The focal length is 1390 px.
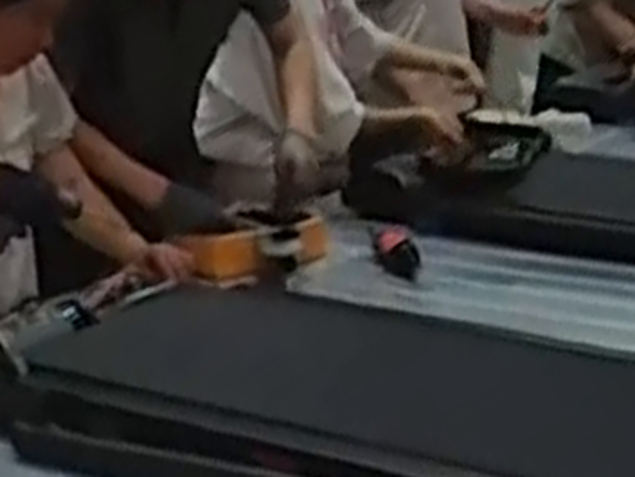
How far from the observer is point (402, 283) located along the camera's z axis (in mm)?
2642

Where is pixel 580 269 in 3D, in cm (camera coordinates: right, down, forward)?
(53.4, 6.2, 283.2)

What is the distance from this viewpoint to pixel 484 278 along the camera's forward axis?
9.474 feet

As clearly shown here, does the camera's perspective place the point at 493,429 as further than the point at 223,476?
Yes

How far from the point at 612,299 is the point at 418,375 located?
93.6cm

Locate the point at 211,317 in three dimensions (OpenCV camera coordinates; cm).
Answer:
(-16.1, 12.0, 211.4)

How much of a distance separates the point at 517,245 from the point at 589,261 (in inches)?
6.23

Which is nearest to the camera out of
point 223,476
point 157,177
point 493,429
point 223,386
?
point 223,476

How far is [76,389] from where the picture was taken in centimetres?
179.4

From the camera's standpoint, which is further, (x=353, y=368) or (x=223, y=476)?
(x=353, y=368)

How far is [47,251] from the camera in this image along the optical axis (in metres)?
2.821

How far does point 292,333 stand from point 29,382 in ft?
1.429

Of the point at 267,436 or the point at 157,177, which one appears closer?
the point at 267,436

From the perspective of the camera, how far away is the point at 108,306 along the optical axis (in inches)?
84.17

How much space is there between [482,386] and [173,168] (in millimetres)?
1030

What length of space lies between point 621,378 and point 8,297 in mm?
1126

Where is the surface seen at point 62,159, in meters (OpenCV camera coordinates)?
(-0.429, -0.133, 2.346)

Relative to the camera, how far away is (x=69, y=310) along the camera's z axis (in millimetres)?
2092

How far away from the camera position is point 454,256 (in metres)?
2.958

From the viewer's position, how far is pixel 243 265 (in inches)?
103.32

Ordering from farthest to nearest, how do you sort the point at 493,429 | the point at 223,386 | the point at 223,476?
the point at 223,386 → the point at 493,429 → the point at 223,476

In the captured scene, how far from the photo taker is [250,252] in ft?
8.607

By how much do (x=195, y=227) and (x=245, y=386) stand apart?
0.583m
